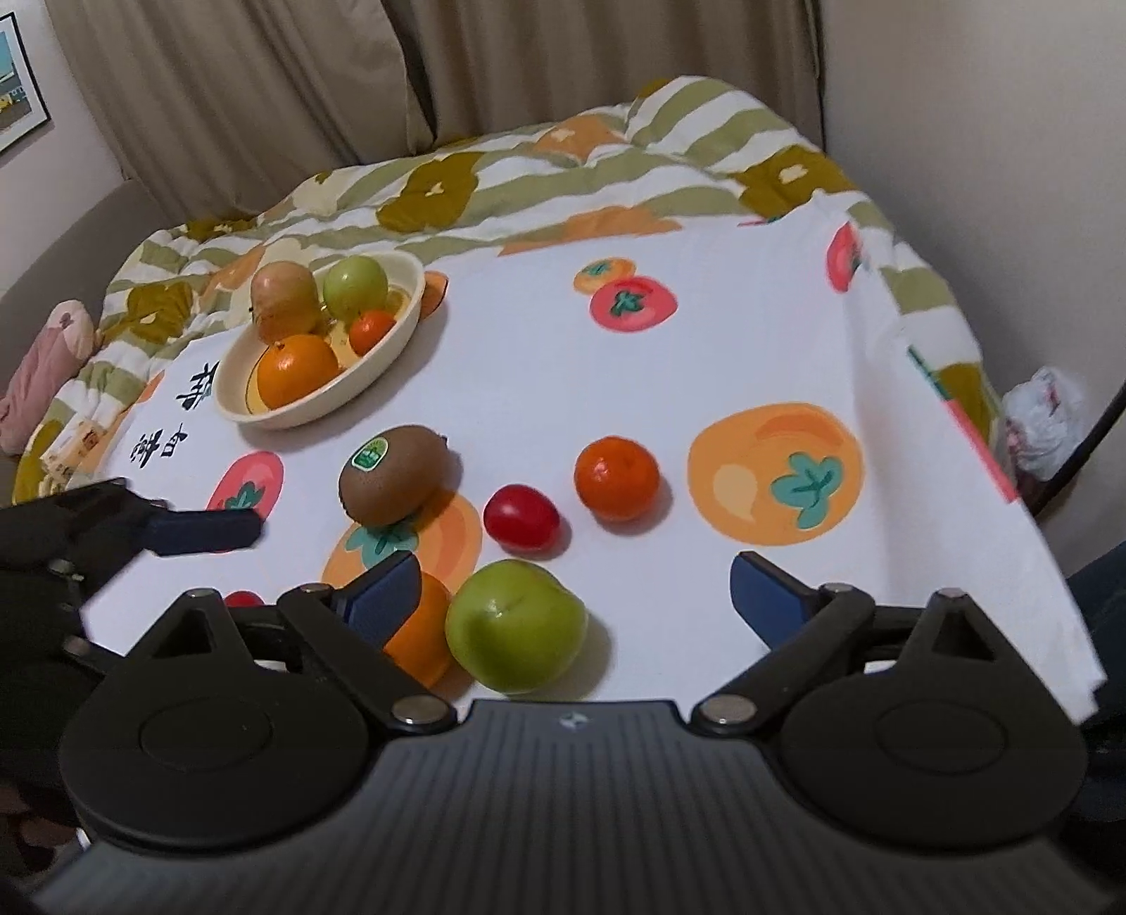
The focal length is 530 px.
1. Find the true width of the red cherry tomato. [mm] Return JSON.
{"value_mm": 38}
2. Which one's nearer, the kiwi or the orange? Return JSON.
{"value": "kiwi"}
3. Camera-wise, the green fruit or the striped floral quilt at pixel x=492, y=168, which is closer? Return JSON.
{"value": "green fruit"}
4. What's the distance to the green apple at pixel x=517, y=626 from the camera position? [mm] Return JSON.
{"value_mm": 178}
